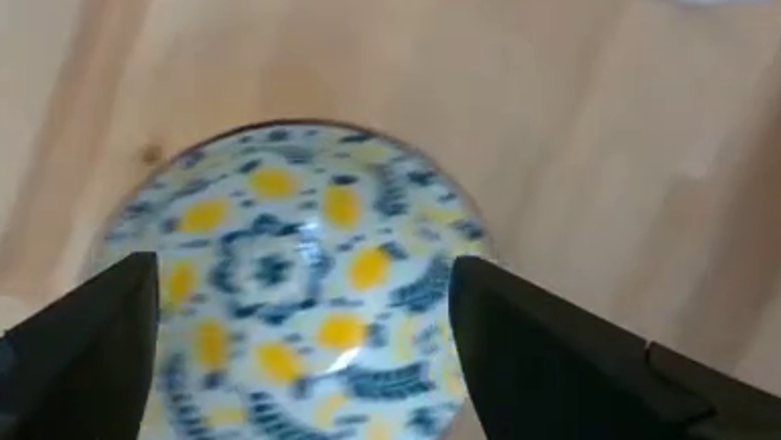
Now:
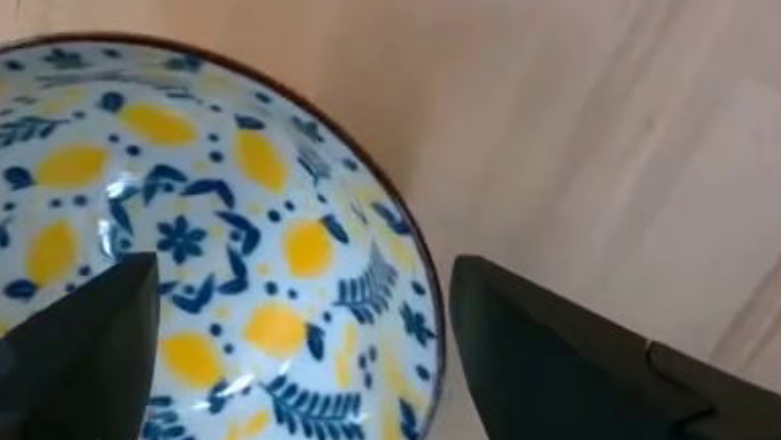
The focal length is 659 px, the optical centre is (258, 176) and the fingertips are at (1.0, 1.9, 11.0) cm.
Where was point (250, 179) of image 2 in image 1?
[329, 221]
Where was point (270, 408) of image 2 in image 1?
[350, 386]
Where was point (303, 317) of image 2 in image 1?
[365, 319]
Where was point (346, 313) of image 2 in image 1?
[402, 310]
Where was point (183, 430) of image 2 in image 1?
[279, 415]
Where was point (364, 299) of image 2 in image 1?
[422, 295]
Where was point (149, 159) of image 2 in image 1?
[256, 209]
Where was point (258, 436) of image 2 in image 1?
[340, 410]
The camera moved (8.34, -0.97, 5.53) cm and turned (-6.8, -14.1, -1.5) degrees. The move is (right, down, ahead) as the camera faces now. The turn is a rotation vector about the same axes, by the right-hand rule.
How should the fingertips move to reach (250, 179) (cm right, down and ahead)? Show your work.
Match in image 1: (329, 221)
Lens distortion: small
Without the rotation = (329, 221) rotated by (6.8, 14.1, 1.5) degrees = (501, 147)
Parallax in x = 501 - 250 = 251 px
Pixels from centre = 501 - 258 = 243 px
Depth = (focal length × move right - pixels from centre × move ahead) / parallax = (659 × 8.34 - 243 × 5.53) / 251 = (5496.06 - 1343.79) / 251 = 4152.27 / 251 = 16.5 cm
Right of the camera = (x - centre x) × depth / focal length = (250 - 258) × 16.5 / 659 = -0.2 cm
Down from the camera = (y - centre y) × depth / focal length = (179 - 176) × 16.5 / 659 = 0.1 cm
Offset = (right, down, depth) - fingertips = (-0.2, 0.1, 16.5) - (1.0, 1.9, 11.0) = (-1.2, -1.8, 5.5) cm
Between the fingers? no
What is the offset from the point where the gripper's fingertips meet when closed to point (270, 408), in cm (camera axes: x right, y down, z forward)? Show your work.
Match in image 1: (350, 386)
Lens distortion: small
Without the rotation = (350, 386) rotated by (6.8, 14.1, 1.5) degrees = (514, 318)
Parallax in x = 514 - 270 = 244 px
Pixels from centre = 514 - 258 = 256 px
Depth = (focal length × move right - pixels from centre × move ahead) / parallax = (659 × 8.34 - 256 × 5.53) / 244 = (5496.06 - 1415.68) / 244 = 4080.38 / 244 = 16.7 cm
Right of the camera = (x - centre x) × depth / focal length = (270 - 258) × 16.7 / 659 = 0.3 cm
Down from the camera = (y - centre y) × depth / focal length = (408 - 176) × 16.7 / 659 = 5.9 cm
Offset = (right, down, depth) - fingertips = (0.3, 5.9, 16.7) - (1.0, 1.9, 11.0) = (-0.7, 4.0, 5.7) cm
Between the fingers? no
